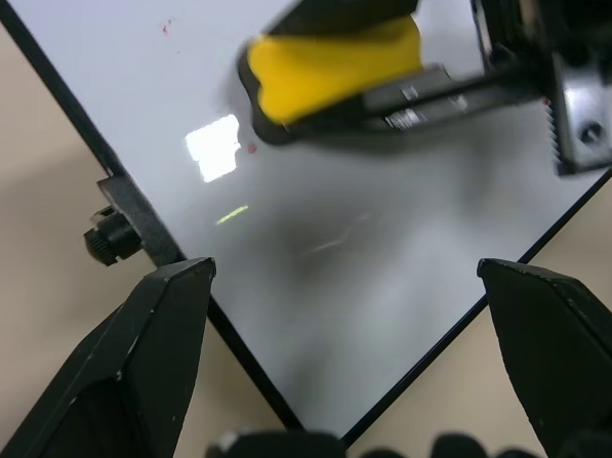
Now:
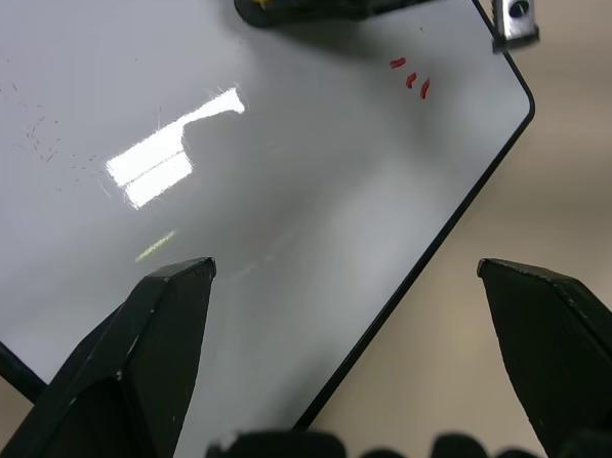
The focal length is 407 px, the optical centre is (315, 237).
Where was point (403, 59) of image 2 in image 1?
moved
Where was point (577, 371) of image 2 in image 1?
on the gripper
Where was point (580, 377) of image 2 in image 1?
on the gripper
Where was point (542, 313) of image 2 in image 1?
on the gripper
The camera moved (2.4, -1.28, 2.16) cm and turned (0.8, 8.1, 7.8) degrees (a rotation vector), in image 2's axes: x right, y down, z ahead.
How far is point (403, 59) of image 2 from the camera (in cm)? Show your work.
In image 1: it moved, so can't triangulate
Depth ≈ 18.4 cm
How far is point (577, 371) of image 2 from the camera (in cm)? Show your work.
In image 1: it moves with the camera, so can't triangulate
Depth ≈ 6.8 cm
